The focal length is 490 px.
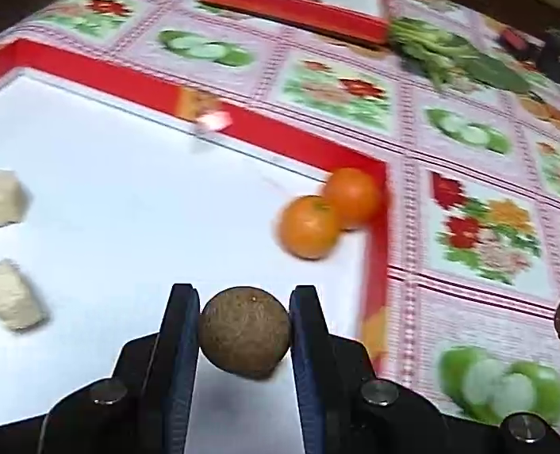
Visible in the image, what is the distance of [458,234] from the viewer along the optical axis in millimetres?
286

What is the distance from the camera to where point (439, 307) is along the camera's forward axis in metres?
0.24

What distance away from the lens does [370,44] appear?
0.45m

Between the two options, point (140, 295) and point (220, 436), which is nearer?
point (220, 436)

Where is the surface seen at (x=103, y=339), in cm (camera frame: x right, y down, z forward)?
(-6.8, 4.5, 17.9)

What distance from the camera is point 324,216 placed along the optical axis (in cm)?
22.8

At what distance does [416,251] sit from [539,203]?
0.14 m

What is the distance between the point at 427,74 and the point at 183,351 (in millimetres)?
408

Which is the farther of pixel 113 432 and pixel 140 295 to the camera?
pixel 140 295

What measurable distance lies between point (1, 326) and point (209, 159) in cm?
14.8

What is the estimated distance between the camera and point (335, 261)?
243 millimetres

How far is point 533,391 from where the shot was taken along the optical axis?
0.716ft

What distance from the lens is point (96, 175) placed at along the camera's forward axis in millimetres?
237

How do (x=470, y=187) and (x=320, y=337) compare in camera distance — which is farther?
(x=470, y=187)

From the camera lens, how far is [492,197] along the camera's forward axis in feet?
1.06

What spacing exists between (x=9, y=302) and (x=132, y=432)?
101mm

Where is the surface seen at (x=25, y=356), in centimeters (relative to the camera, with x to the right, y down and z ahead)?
(-9.4, 5.1, 16.3)

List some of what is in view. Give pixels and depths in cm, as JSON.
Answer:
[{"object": "brown round fruit", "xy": [246, 332], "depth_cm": 10.8}, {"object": "oranges", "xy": [311, 227], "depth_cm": 22.6}]
